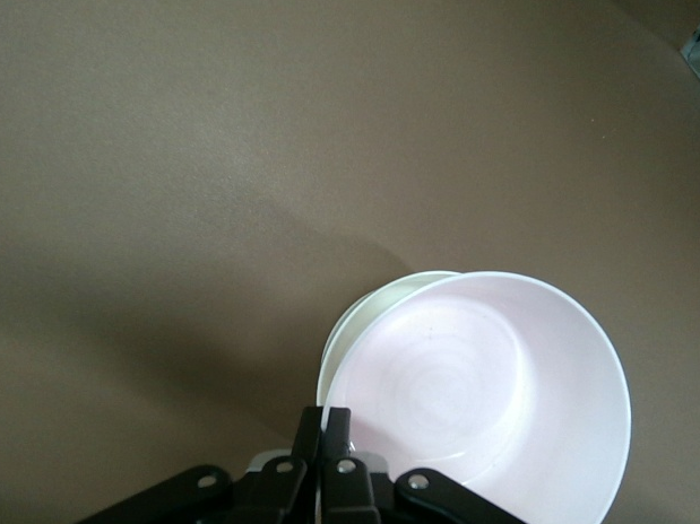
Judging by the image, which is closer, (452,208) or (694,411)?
(452,208)

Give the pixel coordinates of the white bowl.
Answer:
(361, 314)

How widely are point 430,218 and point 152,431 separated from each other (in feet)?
0.616

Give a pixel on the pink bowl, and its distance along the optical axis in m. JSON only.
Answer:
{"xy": [485, 387], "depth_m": 0.206}

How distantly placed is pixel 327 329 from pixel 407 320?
0.059 m

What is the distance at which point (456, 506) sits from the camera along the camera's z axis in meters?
0.098

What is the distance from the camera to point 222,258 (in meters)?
0.225

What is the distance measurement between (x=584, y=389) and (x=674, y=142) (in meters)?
0.221

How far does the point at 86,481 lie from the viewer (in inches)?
8.40

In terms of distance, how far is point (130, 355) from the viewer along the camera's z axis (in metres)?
0.216

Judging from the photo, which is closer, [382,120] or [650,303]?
[382,120]

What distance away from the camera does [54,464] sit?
0.209 metres

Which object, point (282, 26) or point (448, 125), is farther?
point (448, 125)

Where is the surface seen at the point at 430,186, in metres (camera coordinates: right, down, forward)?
(0.046, -0.043, 0.253)

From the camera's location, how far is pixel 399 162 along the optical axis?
0.248 metres

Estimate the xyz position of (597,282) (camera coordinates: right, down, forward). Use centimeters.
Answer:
(16.5, 1.4, 28.9)

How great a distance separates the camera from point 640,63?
0.288 meters

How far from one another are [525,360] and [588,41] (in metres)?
0.212

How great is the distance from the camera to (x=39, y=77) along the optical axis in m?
0.200
